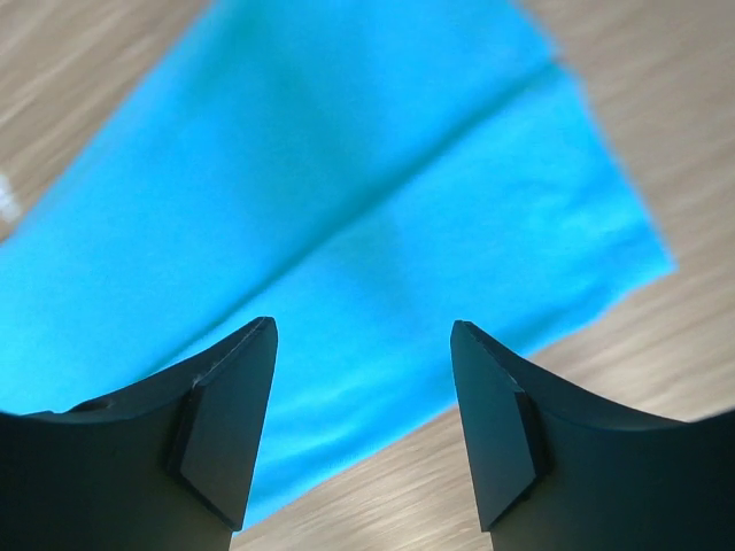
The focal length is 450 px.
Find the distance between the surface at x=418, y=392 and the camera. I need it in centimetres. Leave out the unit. 23.4
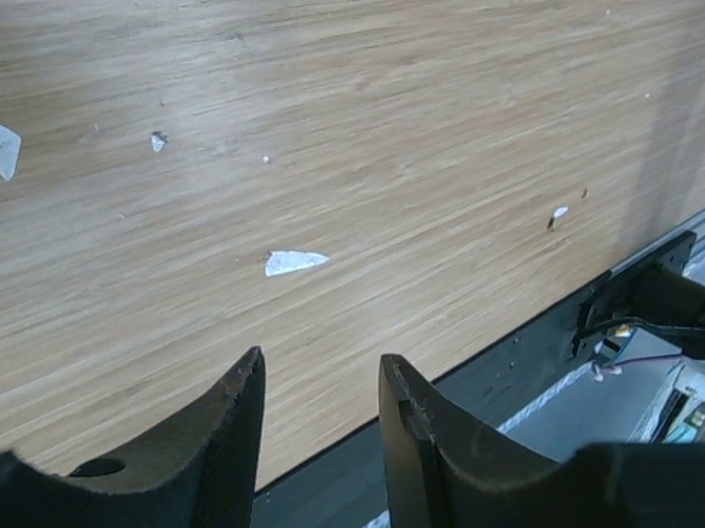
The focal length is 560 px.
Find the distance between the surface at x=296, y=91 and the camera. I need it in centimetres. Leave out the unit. 21.8
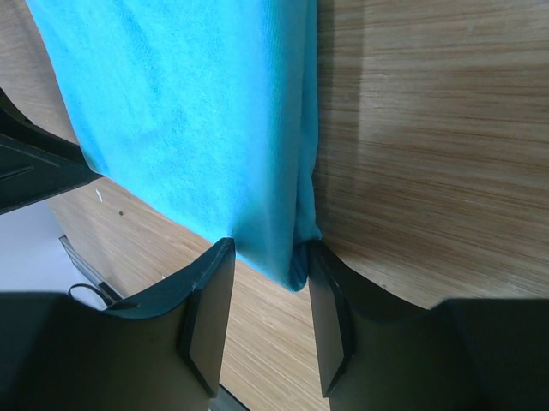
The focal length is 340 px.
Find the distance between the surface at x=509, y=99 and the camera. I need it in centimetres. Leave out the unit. 7.9
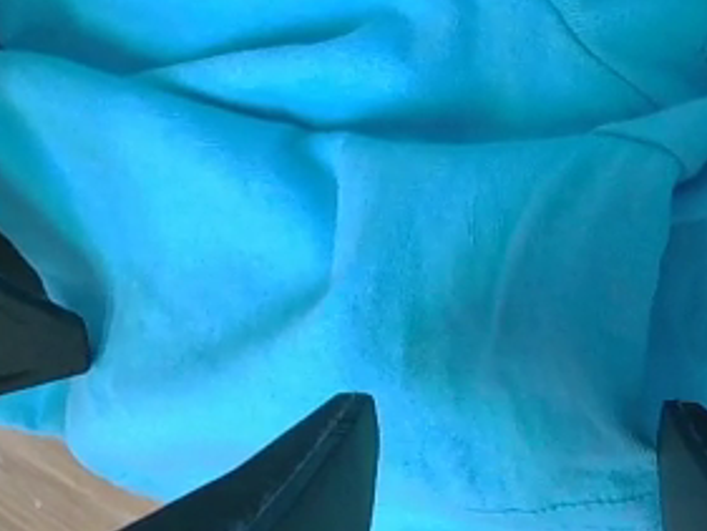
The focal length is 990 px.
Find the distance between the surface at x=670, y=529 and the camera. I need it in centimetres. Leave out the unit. 12.9
